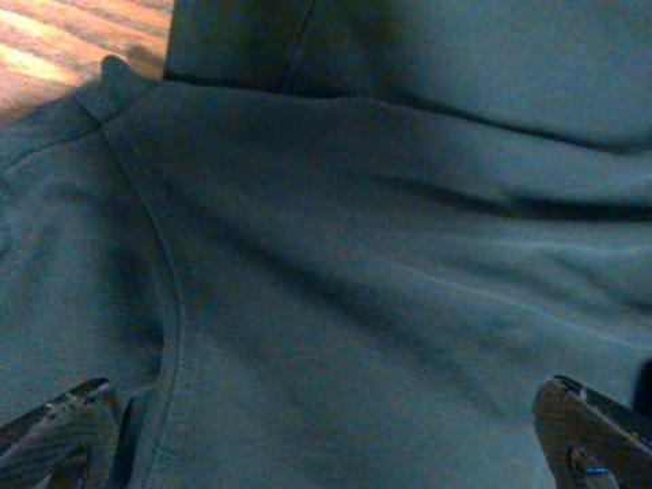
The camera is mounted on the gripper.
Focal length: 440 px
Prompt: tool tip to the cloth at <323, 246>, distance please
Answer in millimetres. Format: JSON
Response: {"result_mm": 104}

